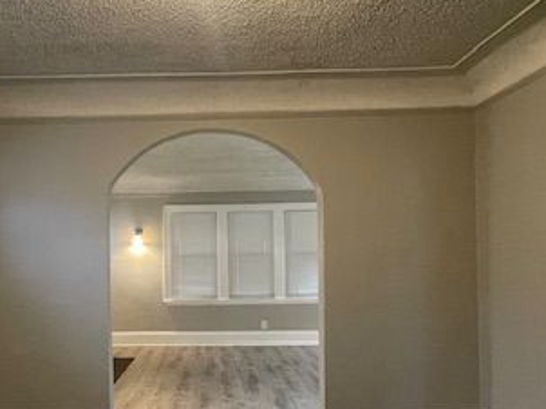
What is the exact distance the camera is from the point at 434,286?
3.55 meters

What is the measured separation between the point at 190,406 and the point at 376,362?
1.76 metres

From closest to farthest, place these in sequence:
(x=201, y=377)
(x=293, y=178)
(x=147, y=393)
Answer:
(x=147, y=393)
(x=201, y=377)
(x=293, y=178)

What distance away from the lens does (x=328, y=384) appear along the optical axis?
11.1ft

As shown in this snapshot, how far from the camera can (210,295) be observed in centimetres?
786

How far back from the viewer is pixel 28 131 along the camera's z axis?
325cm

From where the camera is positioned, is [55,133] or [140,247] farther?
[140,247]

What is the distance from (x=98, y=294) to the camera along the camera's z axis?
3.21 m

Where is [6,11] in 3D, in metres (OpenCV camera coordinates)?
(-1.26, -0.90, 2.27)

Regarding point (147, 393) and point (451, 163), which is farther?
point (147, 393)

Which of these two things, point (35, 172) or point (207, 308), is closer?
point (35, 172)

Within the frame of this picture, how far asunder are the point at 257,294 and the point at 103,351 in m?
4.91

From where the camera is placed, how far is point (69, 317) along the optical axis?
3.15 metres

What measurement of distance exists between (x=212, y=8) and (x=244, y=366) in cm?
470

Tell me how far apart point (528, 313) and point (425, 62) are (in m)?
1.59

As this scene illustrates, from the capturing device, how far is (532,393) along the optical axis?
3.00 m

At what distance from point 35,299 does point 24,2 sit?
189 cm

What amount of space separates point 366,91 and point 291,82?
504 mm

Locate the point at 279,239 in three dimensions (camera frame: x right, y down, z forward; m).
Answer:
(0.03, 0.61, 8.05)

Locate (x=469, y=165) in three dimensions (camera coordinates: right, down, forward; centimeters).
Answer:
(127, -22, 368)

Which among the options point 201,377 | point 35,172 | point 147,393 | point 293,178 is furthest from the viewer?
point 293,178

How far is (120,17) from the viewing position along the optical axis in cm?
241

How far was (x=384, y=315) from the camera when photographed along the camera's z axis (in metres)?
3.48
